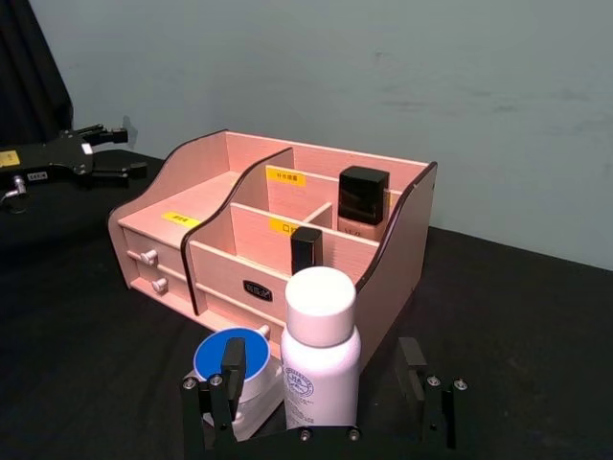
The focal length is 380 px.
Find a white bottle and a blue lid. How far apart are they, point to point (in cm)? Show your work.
White bottle: at (320, 339), depth ≈ 17.9 cm
Blue lid: at (209, 354), depth ≈ 26.9 cm
Offset across the image ≈ 8.4 cm
Depth offset = 26.9 - 17.9 = 9.0 cm
Straight-line distance = √(offset across the image² + depth offset²) = √(8.4² + 9.0²) = 12.3 cm
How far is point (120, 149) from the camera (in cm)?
91.1
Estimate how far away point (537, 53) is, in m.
0.394
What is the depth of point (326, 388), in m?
0.187
